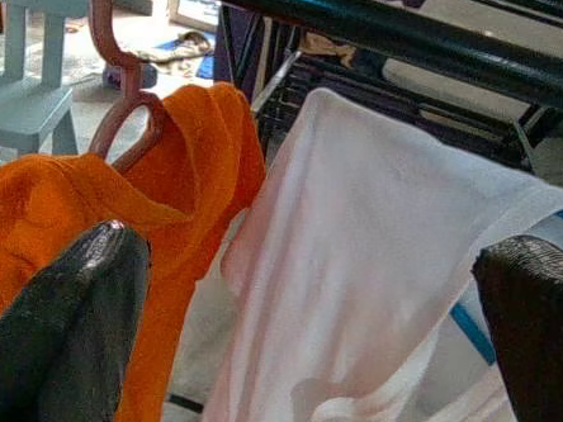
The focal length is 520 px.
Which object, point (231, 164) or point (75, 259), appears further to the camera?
point (231, 164)

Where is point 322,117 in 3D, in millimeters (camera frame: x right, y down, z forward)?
(28, -65, 360)

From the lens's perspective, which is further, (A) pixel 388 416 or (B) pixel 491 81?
(A) pixel 388 416

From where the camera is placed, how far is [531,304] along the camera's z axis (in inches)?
3.23

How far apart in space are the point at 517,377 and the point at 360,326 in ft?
0.887

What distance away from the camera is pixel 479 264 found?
0.102m

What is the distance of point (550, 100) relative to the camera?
0.708 ft

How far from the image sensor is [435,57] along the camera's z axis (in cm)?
21.9

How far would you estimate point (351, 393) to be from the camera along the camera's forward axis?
0.363 metres

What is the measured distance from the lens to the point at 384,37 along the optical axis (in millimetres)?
219

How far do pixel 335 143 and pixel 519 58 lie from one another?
6.01 inches

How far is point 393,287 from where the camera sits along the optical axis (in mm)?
325

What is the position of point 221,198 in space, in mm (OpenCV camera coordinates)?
(-38, -8, 319)

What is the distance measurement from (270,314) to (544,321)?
0.355 m

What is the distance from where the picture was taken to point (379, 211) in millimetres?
329

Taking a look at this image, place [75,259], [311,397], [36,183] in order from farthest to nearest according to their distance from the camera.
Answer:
[311,397]
[36,183]
[75,259]

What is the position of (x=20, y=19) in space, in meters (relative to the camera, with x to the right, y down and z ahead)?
(-0.588, -0.432, 1.152)

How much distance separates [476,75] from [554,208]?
3.12 inches

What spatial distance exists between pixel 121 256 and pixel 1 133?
1.088 m

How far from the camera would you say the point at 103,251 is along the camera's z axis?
0.083 m

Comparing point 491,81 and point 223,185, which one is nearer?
point 491,81

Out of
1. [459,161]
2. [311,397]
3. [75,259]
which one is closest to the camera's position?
[75,259]
